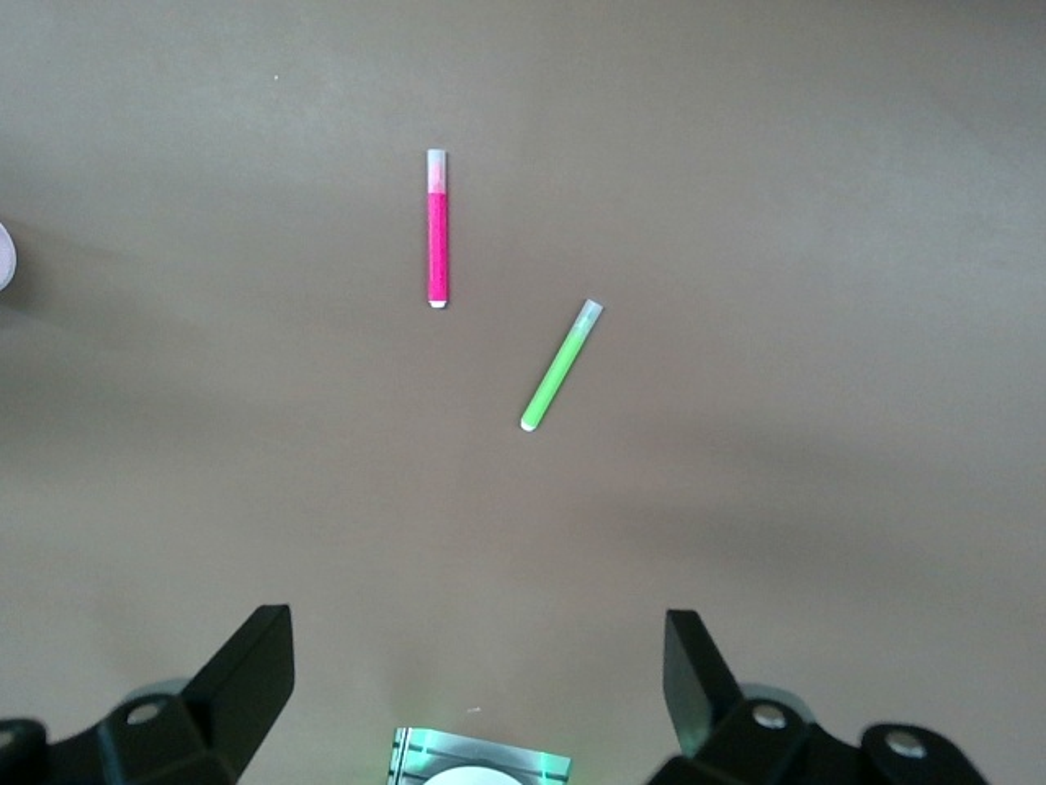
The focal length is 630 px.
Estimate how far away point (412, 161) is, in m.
0.542
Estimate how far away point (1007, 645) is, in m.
0.631
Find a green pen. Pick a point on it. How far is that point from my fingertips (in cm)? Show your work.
Where the fingertips would meet: pixel (485, 625), depth ≈ 16.4 cm
Green pen: pixel (558, 372), depth ≈ 57.4 cm
Ahead = object depth − fingertip depth = 57.4 − 16.4 = 41.0 cm
Right of the fingertips ≈ 3.9 cm
Down from the fingertips ≈ -8.1 cm
Straight-line distance = √(ahead² + right² + down²) = √(41.0² + 3.9² + (-8.1)²) = 42.0 cm
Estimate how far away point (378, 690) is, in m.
0.675
